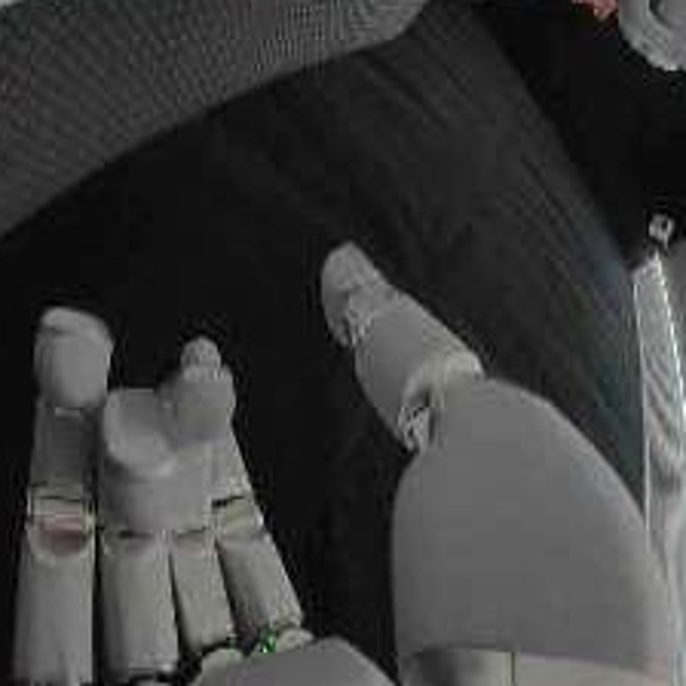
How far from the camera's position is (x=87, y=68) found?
0.654ft

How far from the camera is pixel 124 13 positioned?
0.634 ft

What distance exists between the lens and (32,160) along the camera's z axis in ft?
0.674

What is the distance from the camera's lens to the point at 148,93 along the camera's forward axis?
0.897 feet

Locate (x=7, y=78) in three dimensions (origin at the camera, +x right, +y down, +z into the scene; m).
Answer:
(-0.161, -0.111, 0.149)

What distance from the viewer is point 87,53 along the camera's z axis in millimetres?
191

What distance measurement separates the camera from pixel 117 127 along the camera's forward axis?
0.882ft

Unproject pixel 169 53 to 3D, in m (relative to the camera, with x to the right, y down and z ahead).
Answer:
(-0.121, -0.171, 0.260)

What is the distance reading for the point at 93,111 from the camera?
0.760 feet

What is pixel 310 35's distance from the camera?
44.3 centimetres

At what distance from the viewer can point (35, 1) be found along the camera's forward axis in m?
0.136

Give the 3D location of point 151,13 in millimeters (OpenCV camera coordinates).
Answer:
(-114, -167, 213)

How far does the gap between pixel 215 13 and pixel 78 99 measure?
0.119 metres
